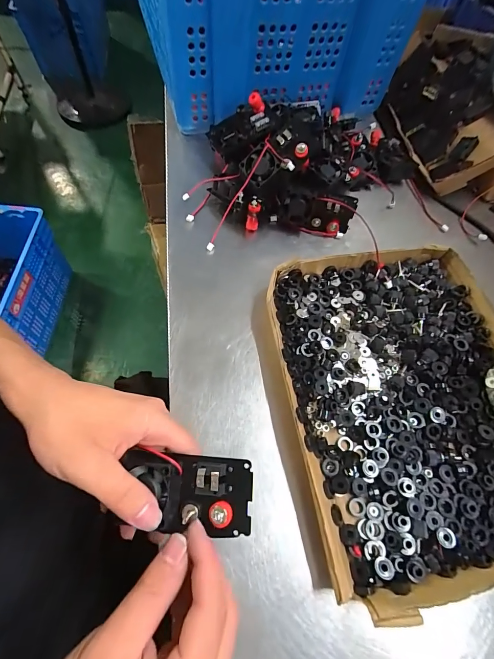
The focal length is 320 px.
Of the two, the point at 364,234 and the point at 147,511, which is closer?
the point at 147,511

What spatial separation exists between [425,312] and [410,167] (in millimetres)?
219

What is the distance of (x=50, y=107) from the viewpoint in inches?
67.19

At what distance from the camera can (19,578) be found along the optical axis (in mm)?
267

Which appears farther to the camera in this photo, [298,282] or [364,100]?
[364,100]

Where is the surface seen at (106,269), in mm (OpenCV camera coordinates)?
(-590, -250, 1339)

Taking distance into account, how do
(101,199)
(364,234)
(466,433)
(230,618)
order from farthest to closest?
(101,199) → (364,234) → (466,433) → (230,618)

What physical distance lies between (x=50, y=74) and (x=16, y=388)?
7.703 feet

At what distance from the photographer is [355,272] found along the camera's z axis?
380 mm

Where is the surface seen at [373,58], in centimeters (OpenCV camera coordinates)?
(17.6, -37.9, 44.6)

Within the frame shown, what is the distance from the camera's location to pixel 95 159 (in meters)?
1.627

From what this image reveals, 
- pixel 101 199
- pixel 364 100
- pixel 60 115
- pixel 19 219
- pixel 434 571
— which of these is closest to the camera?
pixel 434 571

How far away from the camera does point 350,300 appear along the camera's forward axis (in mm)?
366

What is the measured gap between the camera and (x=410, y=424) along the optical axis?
1.019 ft

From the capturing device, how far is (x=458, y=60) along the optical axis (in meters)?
0.460

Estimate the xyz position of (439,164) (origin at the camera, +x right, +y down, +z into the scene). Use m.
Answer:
(0.283, -0.242, 0.468)

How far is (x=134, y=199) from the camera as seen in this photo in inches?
63.32

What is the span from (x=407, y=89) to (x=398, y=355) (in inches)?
18.75

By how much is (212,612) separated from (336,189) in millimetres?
426

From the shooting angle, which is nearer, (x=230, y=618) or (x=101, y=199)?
(x=230, y=618)

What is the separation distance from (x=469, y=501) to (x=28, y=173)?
2.029 m

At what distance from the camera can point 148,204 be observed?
106.7cm

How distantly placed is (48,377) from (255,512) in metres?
0.204
